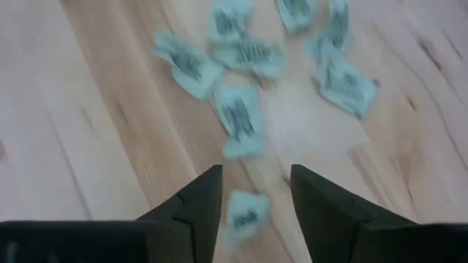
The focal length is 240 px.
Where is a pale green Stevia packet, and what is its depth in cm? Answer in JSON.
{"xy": [197, 71], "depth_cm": 19.6}
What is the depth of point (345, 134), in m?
0.187
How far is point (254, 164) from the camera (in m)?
0.185
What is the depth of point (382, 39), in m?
0.197
